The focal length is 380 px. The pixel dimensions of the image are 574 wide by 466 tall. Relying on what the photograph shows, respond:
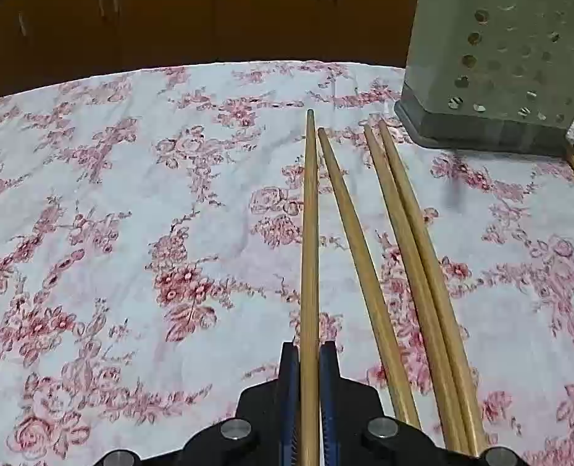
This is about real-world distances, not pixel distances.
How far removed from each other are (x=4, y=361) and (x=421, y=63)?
26.9 centimetres

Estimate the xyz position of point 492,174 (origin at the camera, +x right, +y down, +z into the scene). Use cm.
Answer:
(12.7, -3.8, 21.0)

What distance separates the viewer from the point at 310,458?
0.341ft

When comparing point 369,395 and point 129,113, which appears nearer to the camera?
point 369,395

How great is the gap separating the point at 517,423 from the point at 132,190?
0.687 ft

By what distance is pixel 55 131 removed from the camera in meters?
0.240

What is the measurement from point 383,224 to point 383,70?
0.623 ft

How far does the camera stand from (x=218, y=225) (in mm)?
175

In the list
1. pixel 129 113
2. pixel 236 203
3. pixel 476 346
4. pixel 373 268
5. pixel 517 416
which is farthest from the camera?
pixel 129 113

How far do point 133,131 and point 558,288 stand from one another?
0.871ft

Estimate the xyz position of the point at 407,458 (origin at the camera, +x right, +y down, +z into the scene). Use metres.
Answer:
(0.023, 0.044, 0.063)

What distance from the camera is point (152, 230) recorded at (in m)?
0.172

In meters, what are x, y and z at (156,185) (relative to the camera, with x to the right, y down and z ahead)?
(-0.070, -0.026, 0.195)

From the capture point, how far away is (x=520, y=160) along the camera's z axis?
22.4 centimetres

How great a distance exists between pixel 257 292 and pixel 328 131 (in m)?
0.125

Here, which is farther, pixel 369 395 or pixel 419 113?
pixel 419 113

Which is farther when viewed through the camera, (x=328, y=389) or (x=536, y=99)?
(x=536, y=99)

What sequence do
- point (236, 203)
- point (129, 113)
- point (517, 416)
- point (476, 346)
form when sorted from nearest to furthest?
point (517, 416) < point (476, 346) < point (236, 203) < point (129, 113)

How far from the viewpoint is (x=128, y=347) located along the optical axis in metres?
0.131

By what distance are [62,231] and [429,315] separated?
0.584 ft

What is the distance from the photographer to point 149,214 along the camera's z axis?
0.180 m

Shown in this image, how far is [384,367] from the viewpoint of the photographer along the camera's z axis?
0.128m

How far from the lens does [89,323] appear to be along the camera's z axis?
13.7cm
